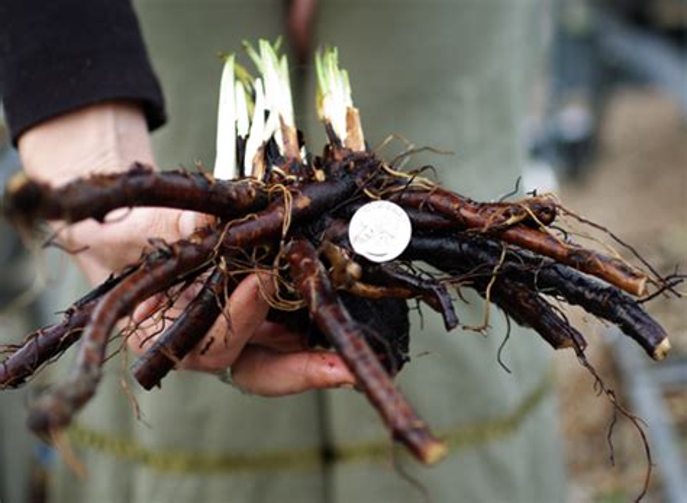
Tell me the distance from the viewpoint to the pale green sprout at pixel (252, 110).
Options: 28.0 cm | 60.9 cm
60.9 cm
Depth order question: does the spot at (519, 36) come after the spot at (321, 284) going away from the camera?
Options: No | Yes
Yes
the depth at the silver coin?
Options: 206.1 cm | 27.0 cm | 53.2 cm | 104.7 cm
53.2 cm
